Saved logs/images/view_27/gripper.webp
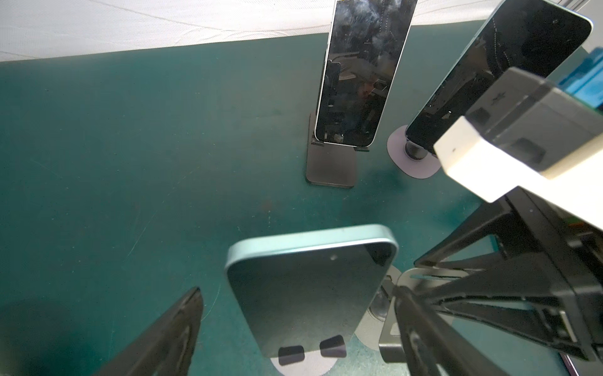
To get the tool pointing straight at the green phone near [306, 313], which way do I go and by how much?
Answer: 6 mm right / 26 mm down
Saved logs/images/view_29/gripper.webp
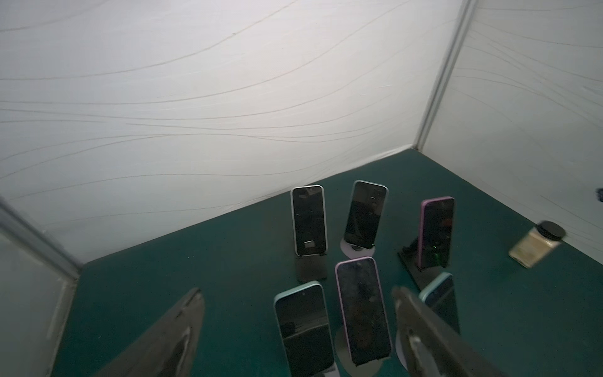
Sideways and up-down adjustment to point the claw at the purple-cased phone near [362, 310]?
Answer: 109 mm right / 246 mm down
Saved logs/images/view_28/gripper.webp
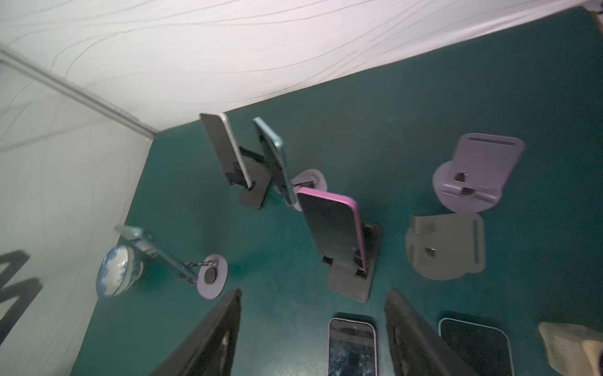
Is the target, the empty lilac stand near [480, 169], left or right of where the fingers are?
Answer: Right
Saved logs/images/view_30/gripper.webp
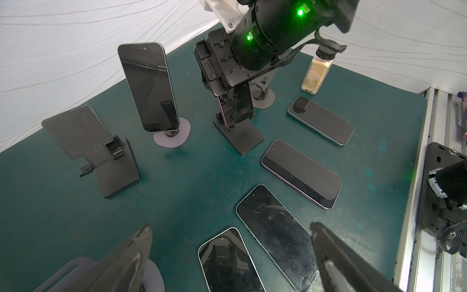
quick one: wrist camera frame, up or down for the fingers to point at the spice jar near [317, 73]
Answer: Up
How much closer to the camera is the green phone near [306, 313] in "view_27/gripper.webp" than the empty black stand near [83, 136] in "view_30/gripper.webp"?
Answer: 152 mm
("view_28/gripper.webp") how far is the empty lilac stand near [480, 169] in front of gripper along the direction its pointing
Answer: 171 mm
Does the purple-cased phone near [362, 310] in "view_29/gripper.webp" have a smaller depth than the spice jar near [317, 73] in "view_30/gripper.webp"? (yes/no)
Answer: Yes
